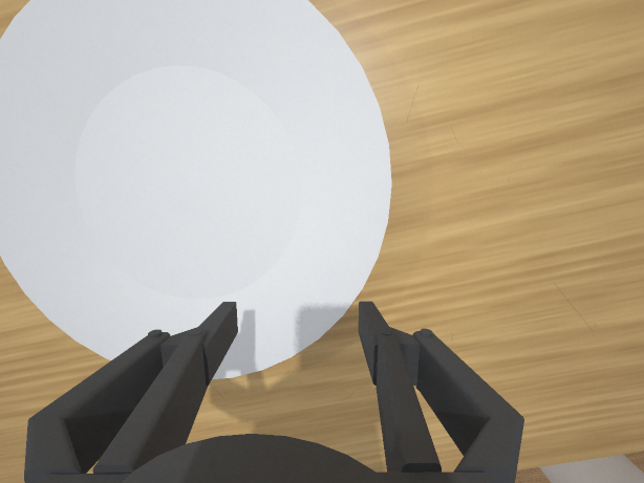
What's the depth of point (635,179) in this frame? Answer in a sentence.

Point (635,179) appears at a camera distance of 182mm.

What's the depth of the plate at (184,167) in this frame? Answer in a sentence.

The plate at (184,167) appears at a camera distance of 183mm.

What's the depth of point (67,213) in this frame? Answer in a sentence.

Point (67,213) appears at a camera distance of 188mm.

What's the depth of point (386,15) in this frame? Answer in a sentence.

Point (386,15) appears at a camera distance of 169mm.

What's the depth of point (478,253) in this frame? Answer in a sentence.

Point (478,253) appears at a camera distance of 192mm.

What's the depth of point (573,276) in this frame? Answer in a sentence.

Point (573,276) appears at a camera distance of 193mm.

